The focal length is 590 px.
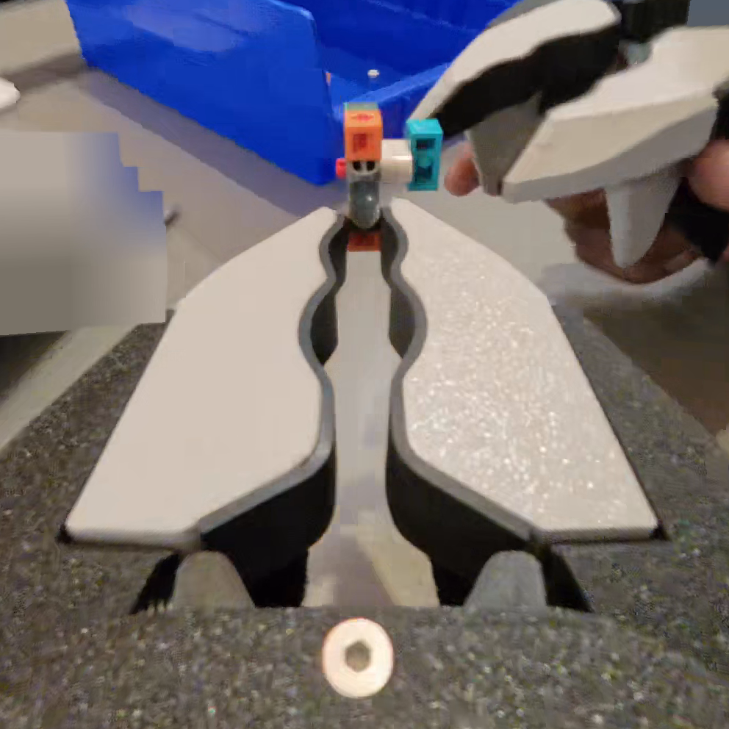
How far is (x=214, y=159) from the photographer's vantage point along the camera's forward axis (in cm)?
35.0

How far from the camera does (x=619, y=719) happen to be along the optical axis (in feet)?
0.173

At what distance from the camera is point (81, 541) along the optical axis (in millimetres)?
68

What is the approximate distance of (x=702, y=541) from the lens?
0.220 feet

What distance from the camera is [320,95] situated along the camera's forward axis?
28.1cm

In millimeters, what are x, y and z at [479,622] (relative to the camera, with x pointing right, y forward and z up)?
(10, 58, -21)

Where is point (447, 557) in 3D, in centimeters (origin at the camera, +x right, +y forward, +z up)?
(1.0, 7.9, -2.2)

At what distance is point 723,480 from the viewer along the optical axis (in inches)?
2.86

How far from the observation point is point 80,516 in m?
0.069

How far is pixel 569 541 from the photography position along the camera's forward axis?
6.8 cm

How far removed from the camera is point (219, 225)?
0.305m

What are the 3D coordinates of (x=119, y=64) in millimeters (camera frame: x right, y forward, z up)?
(-183, 401, 227)
